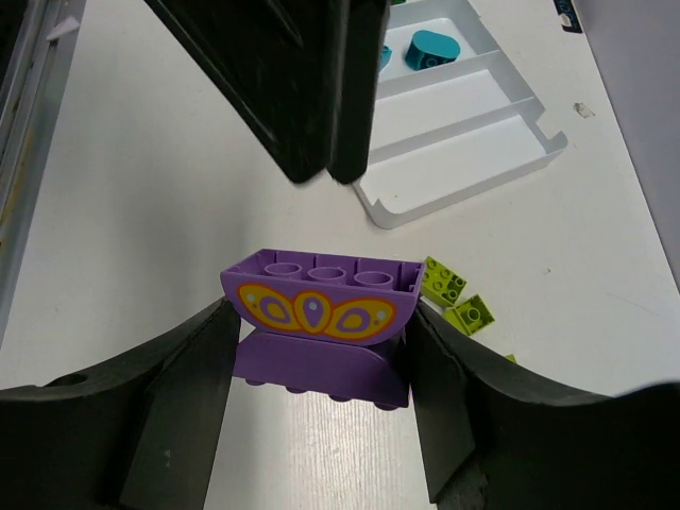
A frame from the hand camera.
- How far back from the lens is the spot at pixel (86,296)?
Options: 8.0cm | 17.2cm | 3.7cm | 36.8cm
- 36.8cm
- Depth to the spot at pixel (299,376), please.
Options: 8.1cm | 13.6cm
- 13.6cm
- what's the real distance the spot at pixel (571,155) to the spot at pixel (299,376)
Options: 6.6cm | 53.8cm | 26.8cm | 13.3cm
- 53.8cm
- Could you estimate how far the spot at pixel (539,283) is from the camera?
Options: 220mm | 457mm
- 457mm
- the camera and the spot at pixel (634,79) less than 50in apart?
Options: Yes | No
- Yes
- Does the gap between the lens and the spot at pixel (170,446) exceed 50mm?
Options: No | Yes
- Yes
